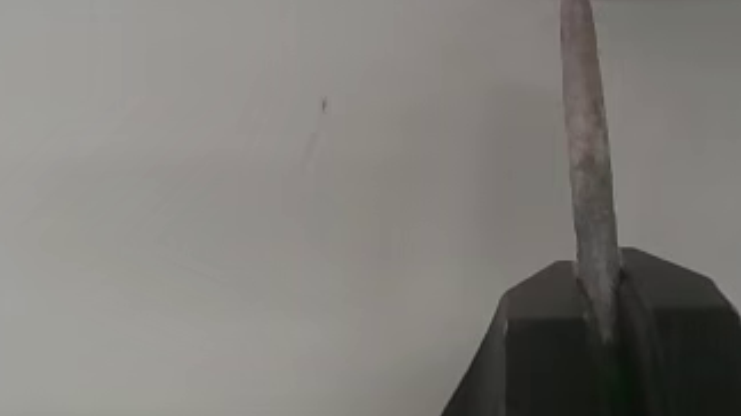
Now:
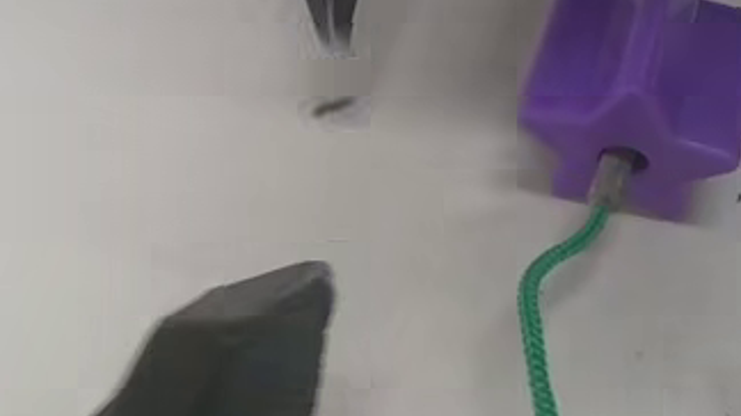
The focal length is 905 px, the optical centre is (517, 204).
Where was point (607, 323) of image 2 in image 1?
[663, 84]
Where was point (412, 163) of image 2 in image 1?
out of view
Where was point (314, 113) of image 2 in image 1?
out of view
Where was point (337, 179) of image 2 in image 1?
out of view
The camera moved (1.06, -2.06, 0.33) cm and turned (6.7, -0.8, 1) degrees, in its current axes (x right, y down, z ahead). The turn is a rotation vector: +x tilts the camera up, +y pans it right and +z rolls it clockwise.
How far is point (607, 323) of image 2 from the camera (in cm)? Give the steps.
In image 1: (663, 84)
Lens distortion: small
Without the rotation = (663, 84) rotated by (-6.7, 0.8, -1) degrees = (673, 188)
Disparity in y = 188 - 323 = -135 px
Pixels from centre = 188 - 204 = -16 px
Depth = (focal length * move down - pixels from centre * move ahead) / disparity = (905 * (-2.06) - (-16) * 0.33) / (-135) = (-1864.3 - (-5.28)) / (-135) = -1859.02 / (-135) = 13.8 cm
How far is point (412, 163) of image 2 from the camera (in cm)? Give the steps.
In image 1: out of view, so can't triangulate
Depth: about 15.2 cm
